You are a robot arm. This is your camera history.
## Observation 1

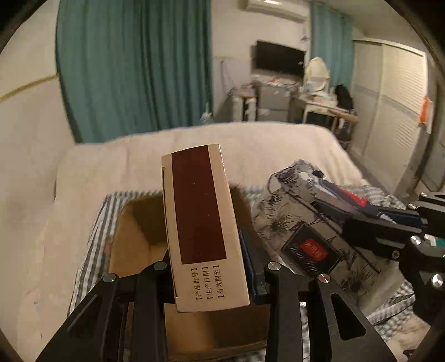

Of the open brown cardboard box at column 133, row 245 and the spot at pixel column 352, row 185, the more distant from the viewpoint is the spot at pixel column 352, row 185.
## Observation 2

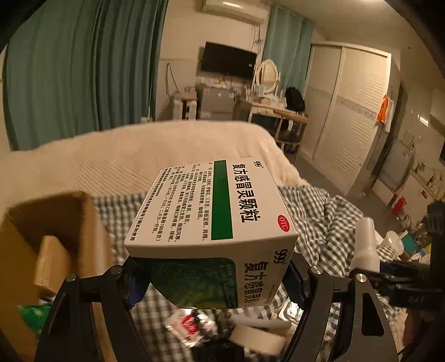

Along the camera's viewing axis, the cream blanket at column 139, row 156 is 45 centimeters out.
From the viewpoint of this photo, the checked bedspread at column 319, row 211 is 45 centimeters away.
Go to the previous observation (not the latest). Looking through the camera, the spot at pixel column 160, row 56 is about 159 centimeters away.
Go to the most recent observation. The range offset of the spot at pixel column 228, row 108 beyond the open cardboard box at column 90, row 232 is 173 centimeters.
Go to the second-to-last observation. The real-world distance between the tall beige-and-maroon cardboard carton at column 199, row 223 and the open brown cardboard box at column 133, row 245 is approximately 24 centimeters.
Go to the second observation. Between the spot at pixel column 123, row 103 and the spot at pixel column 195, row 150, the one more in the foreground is the spot at pixel column 195, row 150.
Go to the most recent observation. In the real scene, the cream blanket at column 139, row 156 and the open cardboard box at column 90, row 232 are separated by 32 centimeters, point to point.
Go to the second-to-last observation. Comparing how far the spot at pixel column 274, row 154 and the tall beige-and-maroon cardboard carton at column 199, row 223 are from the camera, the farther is the spot at pixel column 274, row 154.
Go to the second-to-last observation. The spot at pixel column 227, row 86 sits 191 centimeters from the camera.
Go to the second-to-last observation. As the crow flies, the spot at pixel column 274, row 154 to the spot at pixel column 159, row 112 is 205 centimeters.
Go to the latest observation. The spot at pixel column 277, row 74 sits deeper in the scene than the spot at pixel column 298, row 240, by 156 centimeters.
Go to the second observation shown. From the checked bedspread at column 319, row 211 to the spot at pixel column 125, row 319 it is 54 centimeters.
